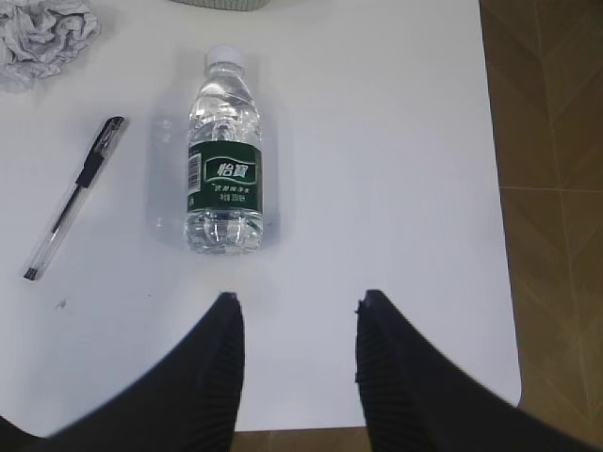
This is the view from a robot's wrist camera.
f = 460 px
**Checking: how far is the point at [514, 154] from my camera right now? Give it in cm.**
125.7 cm

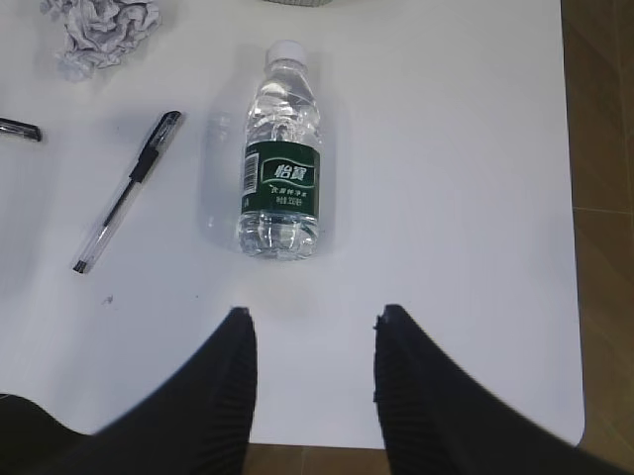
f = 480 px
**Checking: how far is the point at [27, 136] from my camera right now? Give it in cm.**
39.0 cm

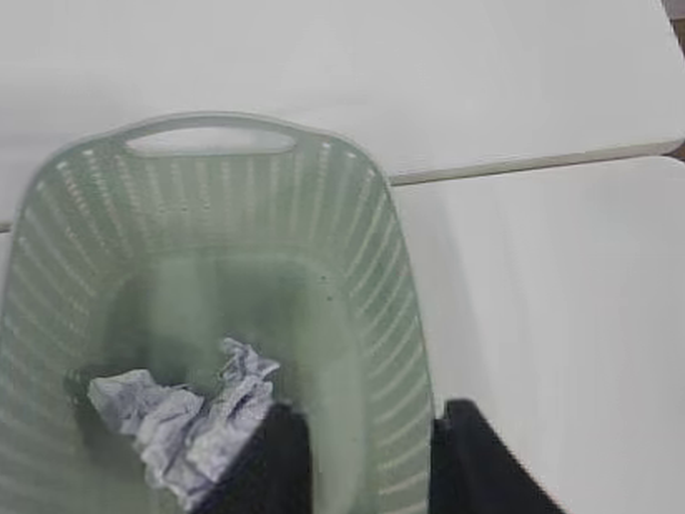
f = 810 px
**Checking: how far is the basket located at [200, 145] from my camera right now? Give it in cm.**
35.0 cm

